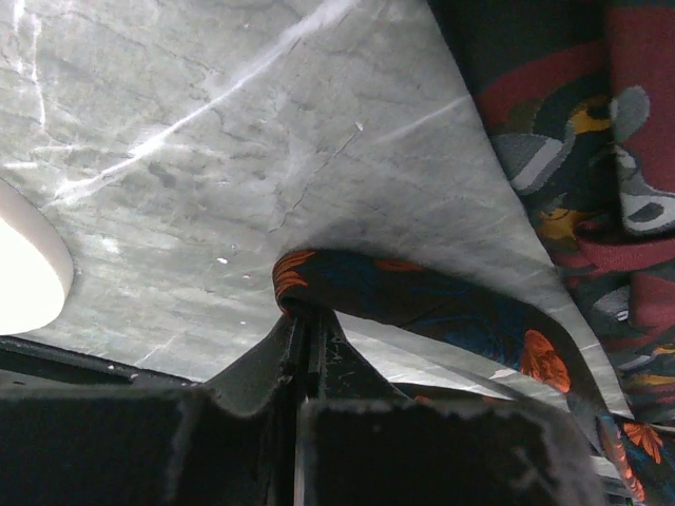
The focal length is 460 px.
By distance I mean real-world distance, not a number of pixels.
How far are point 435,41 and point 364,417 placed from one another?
0.237ft

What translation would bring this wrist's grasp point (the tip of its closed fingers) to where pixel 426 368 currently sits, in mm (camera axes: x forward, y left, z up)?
(66, -50, -36)

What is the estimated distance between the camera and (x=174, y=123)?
9.9 centimetres

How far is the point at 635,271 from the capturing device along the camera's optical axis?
11.7 centimetres

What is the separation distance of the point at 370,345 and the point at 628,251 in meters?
0.113

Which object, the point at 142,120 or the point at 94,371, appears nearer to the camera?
the point at 142,120

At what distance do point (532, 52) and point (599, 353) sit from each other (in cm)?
16.3

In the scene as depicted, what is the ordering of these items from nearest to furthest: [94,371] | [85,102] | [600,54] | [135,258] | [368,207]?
[600,54], [85,102], [368,207], [135,258], [94,371]

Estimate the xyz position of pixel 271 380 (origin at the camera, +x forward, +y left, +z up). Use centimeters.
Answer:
(8.3, 1.2, -2.3)

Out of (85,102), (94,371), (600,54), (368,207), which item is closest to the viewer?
(600,54)

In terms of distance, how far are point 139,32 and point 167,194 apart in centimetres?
4.5

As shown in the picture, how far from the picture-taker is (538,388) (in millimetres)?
234

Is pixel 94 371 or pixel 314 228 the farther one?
pixel 94 371

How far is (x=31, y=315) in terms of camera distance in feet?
0.526

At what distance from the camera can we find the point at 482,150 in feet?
0.339

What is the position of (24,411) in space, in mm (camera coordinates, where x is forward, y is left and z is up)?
(33, 23, -12)

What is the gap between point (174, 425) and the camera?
0.032 metres

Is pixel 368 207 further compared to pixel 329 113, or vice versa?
pixel 368 207

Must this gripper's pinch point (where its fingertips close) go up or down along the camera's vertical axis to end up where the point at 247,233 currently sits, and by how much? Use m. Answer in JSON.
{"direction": "up", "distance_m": 0.024}

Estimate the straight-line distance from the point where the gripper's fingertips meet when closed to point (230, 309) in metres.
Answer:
0.040

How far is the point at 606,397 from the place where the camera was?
0.242 meters

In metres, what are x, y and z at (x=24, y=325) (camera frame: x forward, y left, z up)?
(0.167, 0.117, -0.027)

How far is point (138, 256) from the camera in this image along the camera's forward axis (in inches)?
5.64

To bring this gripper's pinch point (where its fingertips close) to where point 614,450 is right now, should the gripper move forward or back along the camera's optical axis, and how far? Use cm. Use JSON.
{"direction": "forward", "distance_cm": 3.8}

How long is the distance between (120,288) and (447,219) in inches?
4.55

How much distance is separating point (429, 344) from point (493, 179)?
98mm

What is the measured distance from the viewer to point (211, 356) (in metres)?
0.212
